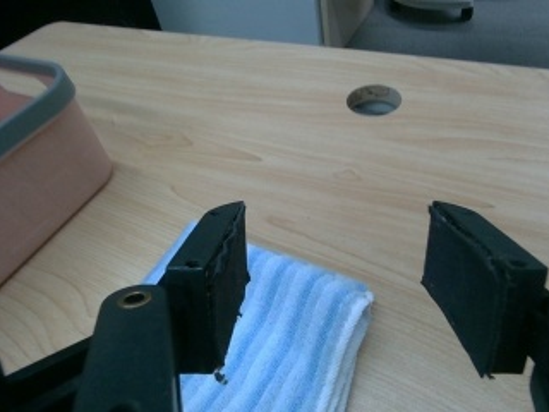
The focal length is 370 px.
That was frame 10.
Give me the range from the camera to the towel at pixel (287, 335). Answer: I'd say 7.5 inches.
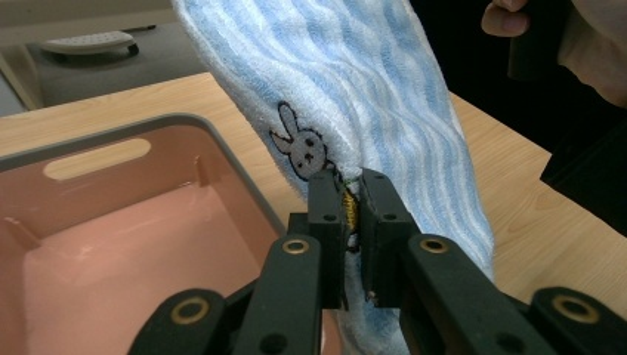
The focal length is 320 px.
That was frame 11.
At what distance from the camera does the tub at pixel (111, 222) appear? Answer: Estimated at 12.4 inches.
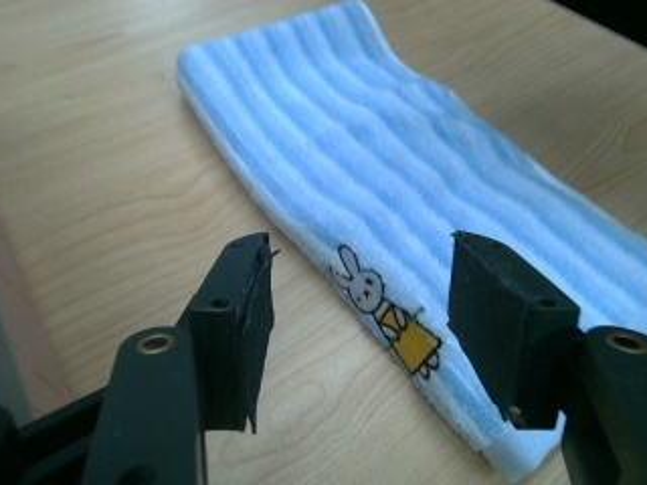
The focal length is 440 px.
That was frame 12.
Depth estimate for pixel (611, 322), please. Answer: Roughly 7.3 inches from the viewpoint.
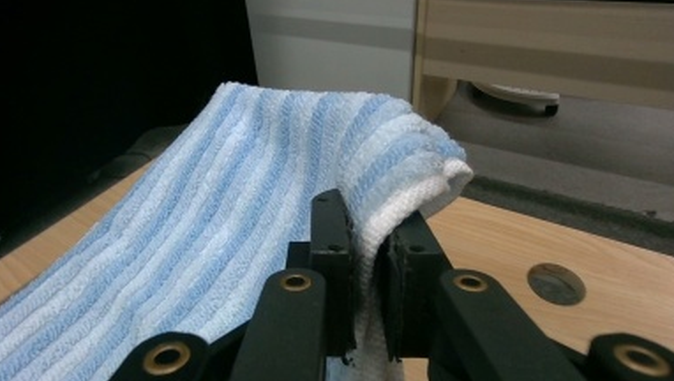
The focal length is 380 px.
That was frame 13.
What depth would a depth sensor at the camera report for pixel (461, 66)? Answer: 52.3 inches or so.
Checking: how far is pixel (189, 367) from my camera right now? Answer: 2.1 inches.
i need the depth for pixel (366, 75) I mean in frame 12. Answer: It's roughly 10.5 inches from the lens.
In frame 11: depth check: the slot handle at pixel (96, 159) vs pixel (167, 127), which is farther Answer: It's the slot handle at pixel (96, 159).
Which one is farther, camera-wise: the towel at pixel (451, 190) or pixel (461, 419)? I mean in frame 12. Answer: The towel at pixel (451, 190) is farther.
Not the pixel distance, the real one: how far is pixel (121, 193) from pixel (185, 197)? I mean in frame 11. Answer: 2.4 inches or so.
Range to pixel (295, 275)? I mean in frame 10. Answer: 7.7 inches from the camera.
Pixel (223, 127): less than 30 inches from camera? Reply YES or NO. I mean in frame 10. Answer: YES
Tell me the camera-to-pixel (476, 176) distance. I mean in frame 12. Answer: Maybe 8.9 inches.
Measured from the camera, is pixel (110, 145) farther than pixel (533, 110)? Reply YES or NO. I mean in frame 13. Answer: NO
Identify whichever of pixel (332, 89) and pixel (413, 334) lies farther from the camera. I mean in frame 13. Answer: Pixel (332, 89) is further.
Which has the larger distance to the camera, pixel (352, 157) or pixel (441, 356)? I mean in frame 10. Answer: pixel (352, 157)
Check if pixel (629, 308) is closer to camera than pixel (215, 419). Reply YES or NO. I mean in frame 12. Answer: NO
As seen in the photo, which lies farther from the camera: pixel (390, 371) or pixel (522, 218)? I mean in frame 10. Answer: Probably pixel (522, 218).
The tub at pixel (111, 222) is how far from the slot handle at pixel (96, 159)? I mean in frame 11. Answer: I'd say 4.2 inches.
